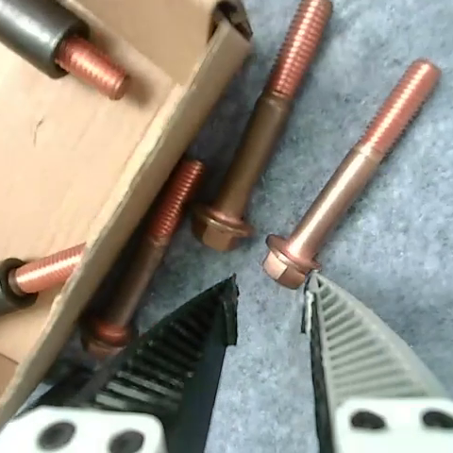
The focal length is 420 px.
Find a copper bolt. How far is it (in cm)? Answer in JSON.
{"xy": [354, 170], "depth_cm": 12.3}
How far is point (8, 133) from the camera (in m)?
0.133
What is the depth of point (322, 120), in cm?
12.8
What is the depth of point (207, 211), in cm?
12.9
